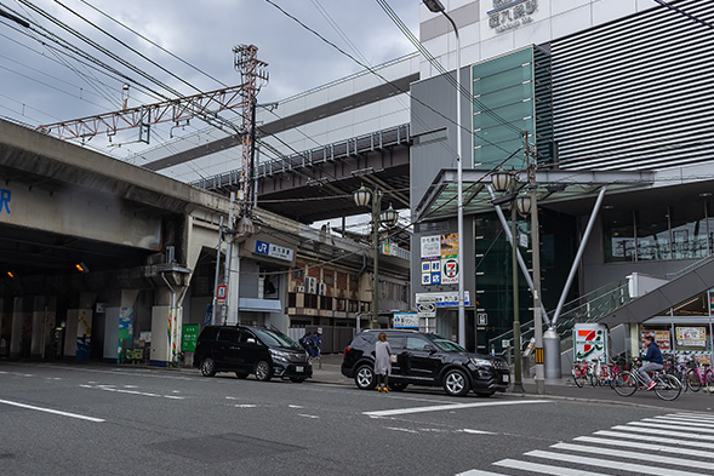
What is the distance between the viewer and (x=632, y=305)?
2395 cm

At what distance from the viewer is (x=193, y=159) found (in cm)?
6527

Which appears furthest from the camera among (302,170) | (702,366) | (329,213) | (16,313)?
(329,213)

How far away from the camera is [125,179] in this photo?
25.5 meters

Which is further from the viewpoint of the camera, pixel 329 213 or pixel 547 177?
pixel 329 213

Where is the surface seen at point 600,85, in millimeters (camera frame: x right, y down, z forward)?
(11641, -7309, 30180)

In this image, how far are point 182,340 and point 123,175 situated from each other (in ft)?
30.0

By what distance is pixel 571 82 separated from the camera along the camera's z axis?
31238 millimetres

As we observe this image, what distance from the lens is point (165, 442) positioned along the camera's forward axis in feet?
26.6

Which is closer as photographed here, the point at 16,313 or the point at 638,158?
the point at 638,158

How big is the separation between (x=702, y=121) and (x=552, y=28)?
9420 mm

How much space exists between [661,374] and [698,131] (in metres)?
13.7

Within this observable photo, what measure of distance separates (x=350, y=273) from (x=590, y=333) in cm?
2688

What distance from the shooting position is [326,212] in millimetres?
60312

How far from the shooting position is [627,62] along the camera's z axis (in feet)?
96.7

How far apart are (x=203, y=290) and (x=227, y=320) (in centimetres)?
687

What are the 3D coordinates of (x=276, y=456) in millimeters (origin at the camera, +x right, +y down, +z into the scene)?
(-947, 2576, 7427)

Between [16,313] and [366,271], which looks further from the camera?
[366,271]

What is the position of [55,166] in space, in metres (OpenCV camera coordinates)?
(-10.95, -2.59, 22.39)

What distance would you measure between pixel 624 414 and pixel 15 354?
130 ft

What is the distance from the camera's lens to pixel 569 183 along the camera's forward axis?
2641cm

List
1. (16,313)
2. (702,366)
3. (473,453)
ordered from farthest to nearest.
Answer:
(16,313) → (702,366) → (473,453)

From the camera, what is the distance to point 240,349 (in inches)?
866
